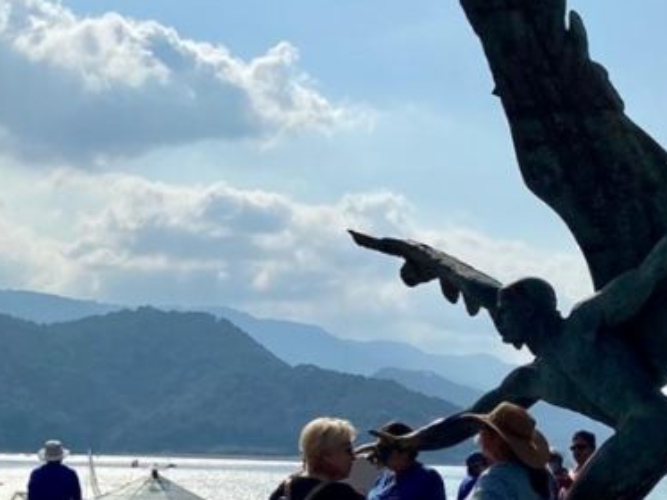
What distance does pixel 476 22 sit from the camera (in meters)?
7.83

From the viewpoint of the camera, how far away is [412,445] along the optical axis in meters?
7.23

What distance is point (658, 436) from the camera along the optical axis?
711 centimetres

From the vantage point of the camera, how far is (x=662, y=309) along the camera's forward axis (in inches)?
292

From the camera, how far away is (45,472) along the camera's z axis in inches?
561

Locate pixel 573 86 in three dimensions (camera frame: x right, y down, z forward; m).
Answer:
(1.38, -0.94, 7.71)

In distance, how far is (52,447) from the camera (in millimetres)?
14272

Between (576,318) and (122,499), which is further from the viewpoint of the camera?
(122,499)

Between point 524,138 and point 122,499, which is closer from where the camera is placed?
point 524,138

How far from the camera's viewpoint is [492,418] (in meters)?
6.07

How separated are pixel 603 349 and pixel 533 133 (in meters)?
1.38

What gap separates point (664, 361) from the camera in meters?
7.38

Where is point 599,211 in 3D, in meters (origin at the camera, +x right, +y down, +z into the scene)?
(1.55, -0.22, 7.73)

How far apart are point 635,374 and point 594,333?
316mm

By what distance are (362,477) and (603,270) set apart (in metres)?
8.84

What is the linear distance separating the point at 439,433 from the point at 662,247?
1568mm

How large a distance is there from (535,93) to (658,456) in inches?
87.7

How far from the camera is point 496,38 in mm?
7794

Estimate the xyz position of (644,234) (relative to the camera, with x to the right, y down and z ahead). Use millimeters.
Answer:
(1776, -80, 7602)

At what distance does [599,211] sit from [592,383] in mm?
1087
